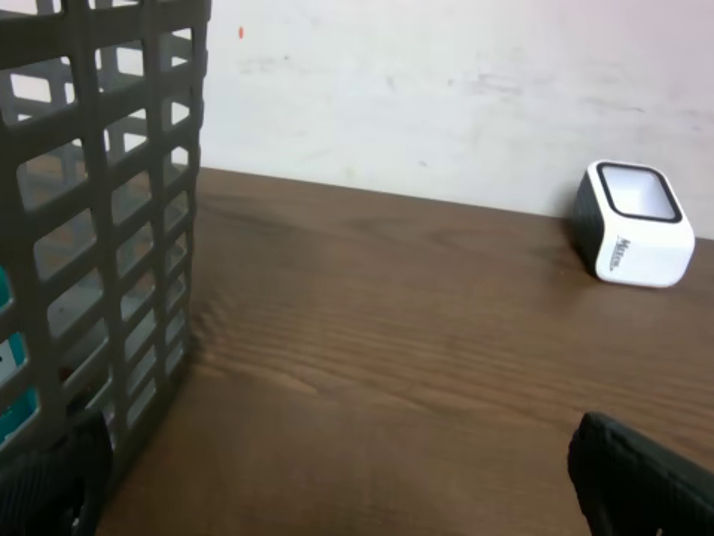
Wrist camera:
**Question:** More than 9.3 inches between the camera and the surface at (540, 160)?
1. Yes 2. No
**Answer:** 1

**Question:** Of the surface at (458, 487) and the surface at (549, 283), which lies nearer to the camera?
1. the surface at (458, 487) 2. the surface at (549, 283)
**Answer:** 1

**Question:** Which is closer to the camera if you compare the surface at (629, 302) and the surface at (290, 103)?
1. the surface at (629, 302) 2. the surface at (290, 103)
**Answer:** 1

**Question:** Report the depth value at the surface at (374, 39).
1. 44 inches 2. 20 inches 3. 201 inches 4. 94 inches
**Answer:** 2

**Question:** So how far away from us is the surface at (363, 121) in this picture?
1. 37 inches 2. 22 inches 3. 13 inches 4. 8 inches
**Answer:** 2

**Question:** Not the pixel distance, the real one: how far is the surface at (458, 487) from the surface at (374, 39)?
1. 6 inches 2. 18 inches 3. 10 inches
**Answer:** 2

